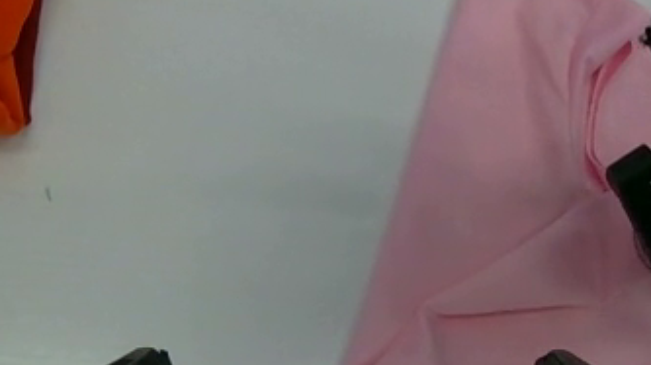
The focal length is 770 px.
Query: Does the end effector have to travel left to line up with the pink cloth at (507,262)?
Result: no
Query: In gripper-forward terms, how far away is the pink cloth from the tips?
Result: 19.9cm
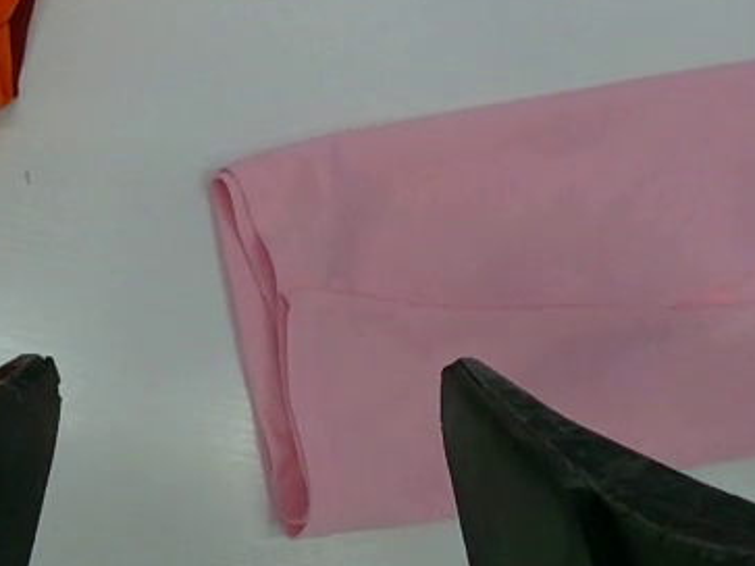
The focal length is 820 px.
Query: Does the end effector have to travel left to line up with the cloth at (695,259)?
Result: no
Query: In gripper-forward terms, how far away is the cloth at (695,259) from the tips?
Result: 21.9cm
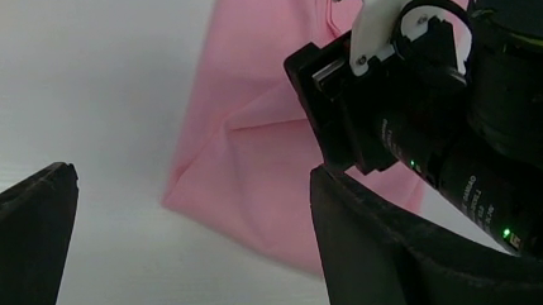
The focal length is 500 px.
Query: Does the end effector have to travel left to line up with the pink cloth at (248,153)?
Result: no
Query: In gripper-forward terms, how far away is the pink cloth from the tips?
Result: 14.9cm
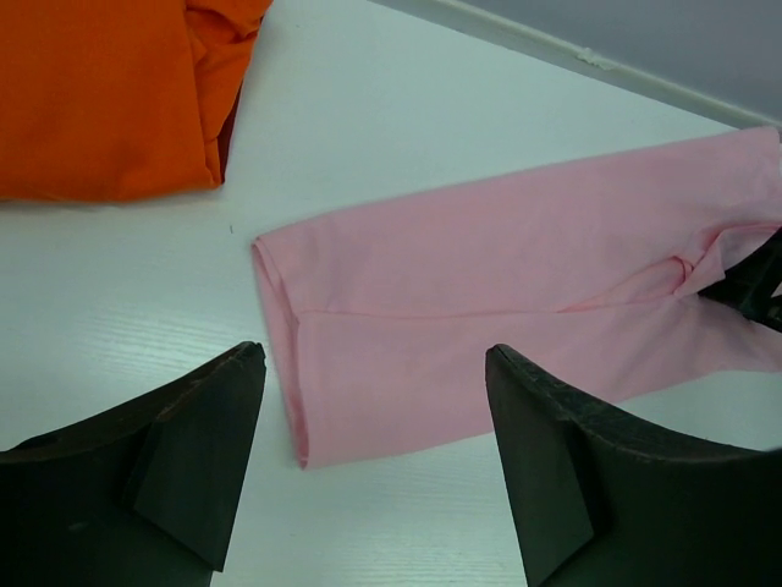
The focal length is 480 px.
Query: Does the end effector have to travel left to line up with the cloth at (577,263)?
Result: no
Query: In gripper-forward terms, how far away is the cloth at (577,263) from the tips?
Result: 22.1cm
